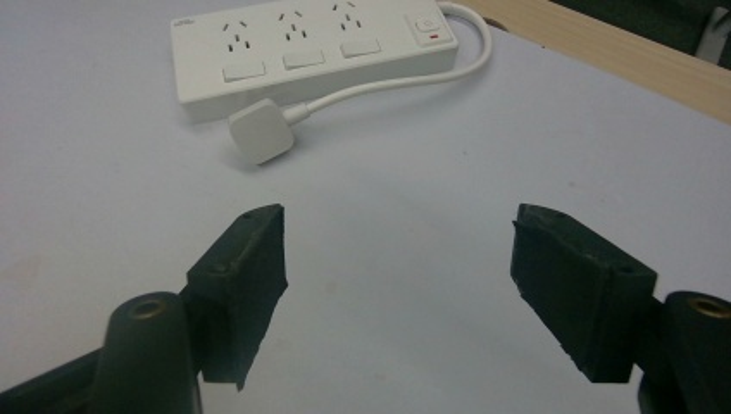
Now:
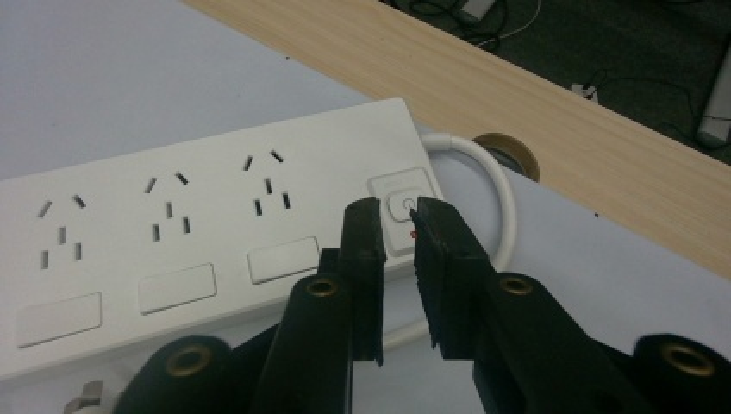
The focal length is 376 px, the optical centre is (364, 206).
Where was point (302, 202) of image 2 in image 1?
[367, 24]
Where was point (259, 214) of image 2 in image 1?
[344, 29]
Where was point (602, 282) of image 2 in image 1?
[545, 78]
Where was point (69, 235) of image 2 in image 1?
[241, 38]
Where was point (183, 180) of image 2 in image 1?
[299, 14]
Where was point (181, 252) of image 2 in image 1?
[303, 45]
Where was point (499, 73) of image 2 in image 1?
out of view
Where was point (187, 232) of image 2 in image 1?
[304, 37]
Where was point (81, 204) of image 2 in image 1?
[244, 25]
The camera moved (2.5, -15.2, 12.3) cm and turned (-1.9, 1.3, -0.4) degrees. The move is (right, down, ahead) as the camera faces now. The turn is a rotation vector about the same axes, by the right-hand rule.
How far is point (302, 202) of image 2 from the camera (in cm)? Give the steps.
Match in image 1: (367, 24)
Lens distortion: small
Without the rotation = (367, 24) rotated by (1.9, -1.3, 0.4) degrees = (360, 8)
Shift in y = 8 − 202 = -194 px
Pixels from centre = 8 − 206 = -198 px
Depth = (focal length × move down − pixels from centre × move ahead) / shift = (376 × (-15.2) − (-198) × 12.3) / (-194) = (-5715.2 − (-2435.4)) / (-194) = -3279.8 / (-194) = 16.9 cm
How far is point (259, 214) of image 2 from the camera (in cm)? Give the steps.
Match in image 1: (344, 29)
Lens distortion: small
Without the rotation = (344, 29) rotated by (1.9, -1.3, 0.4) degrees = (336, 13)
Shift in y = 13 − 214 = -201 px
Pixels from centre = 13 − 206 = -193 px
Depth = (focal length × move down − pixels from centre × move ahead) / shift = (376 × (-15.2) − (-193) × 12.3) / (-201) = (-5715.2 − (-2373.9)) / (-201) = -3341.3 / (-201) = 16.6 cm
